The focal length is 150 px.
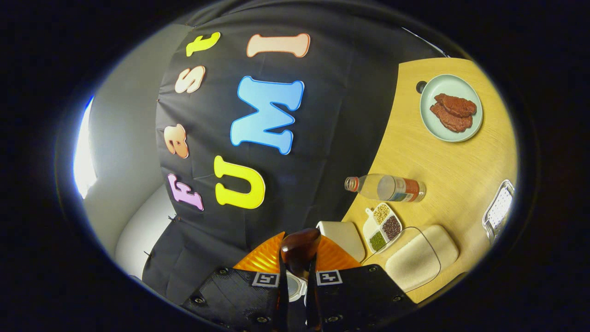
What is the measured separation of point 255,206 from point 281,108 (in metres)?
0.601

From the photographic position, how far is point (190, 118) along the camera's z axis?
642 mm

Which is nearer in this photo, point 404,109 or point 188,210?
point 404,109

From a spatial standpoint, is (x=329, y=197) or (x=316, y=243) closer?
(x=316, y=243)

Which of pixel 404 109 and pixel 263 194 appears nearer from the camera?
pixel 404 109

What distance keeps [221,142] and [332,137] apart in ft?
1.762

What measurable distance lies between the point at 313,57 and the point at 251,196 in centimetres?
83.0

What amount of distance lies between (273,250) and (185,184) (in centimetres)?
105.4

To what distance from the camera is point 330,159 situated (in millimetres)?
646

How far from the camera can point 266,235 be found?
885mm

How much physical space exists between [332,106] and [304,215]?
2.112 ft

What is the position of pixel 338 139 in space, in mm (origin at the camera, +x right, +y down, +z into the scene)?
(177, -140, 603)

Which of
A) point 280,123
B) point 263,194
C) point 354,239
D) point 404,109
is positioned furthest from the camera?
point 263,194

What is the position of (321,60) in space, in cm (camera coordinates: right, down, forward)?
(10.4, -50.6, 45.0)

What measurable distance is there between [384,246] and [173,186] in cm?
132.4

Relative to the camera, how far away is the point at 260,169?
0.717m

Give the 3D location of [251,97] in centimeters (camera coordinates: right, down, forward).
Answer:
(-19.7, -35.6, 57.1)

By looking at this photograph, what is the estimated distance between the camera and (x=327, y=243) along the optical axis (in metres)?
0.107

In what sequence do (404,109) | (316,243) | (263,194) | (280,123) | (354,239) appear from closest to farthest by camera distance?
(316,243) < (404,109) < (354,239) < (280,123) < (263,194)

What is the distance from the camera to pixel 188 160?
0.751 meters

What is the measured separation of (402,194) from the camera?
25.9 cm

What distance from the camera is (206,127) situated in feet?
2.152

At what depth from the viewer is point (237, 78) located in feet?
1.762
